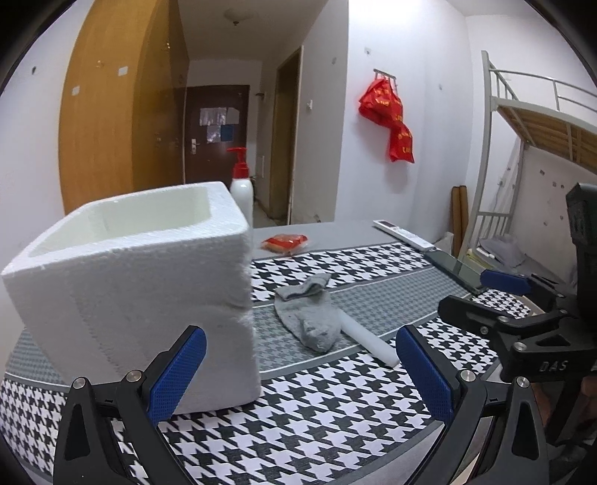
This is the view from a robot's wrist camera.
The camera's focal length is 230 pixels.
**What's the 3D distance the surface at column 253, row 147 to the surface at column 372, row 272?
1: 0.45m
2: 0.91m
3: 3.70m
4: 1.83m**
3

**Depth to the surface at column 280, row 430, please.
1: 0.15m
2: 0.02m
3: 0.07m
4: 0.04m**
1

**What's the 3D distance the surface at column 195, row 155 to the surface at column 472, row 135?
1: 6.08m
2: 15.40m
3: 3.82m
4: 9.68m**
3

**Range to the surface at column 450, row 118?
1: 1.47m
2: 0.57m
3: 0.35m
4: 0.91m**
1

